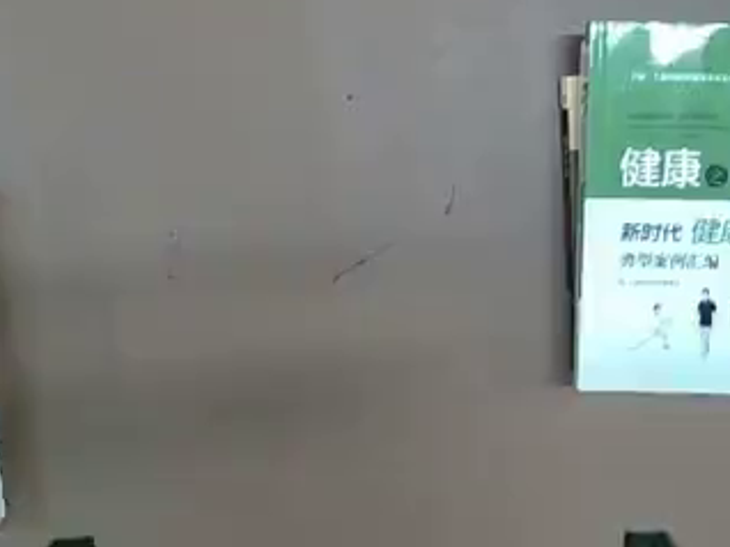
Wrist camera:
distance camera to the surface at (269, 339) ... 24.9 inches
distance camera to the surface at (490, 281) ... 24.2 inches
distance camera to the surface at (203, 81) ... 23.9 inches
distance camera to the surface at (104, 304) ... 25.0 inches
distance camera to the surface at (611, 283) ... 22.6 inches
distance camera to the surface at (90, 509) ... 25.9 inches
